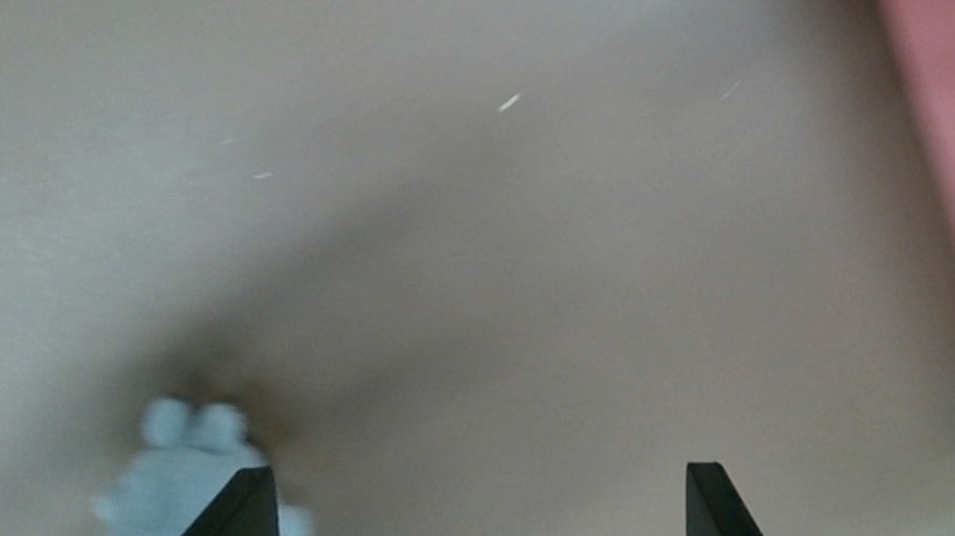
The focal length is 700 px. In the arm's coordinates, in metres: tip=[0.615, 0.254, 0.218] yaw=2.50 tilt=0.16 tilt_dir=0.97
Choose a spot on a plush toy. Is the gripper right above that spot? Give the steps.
Plush toy: at (197, 447)
Where the gripper would land: (499, 223)
Gap right in the image ≈ -0.165 m
Gap up in the image ≈ -0.118 m
Image right, in the arm's axes = (cos(yaw), sin(yaw)) = (cos(2.50), sin(2.50)) = (-0.801, 0.598)
Image up, in the arm's axes = (-sin(yaw), cos(yaw)) = (-0.598, -0.801)
Move = gap right × image right + gap up × image up = -0.165 × (-0.801, 0.598) + (-0.118) × (-0.598, -0.801) = (0.203, -0.004) m
Goal = tip + move = (0.615, 0.254) + (0.203, -0.004) = (0.818, 0.250) m
Distance to move = √(0.203² + (-0.004)²) = 0.203 m
Lined up (within 0.02 m)? 0.203 ≥ 0.02, so no
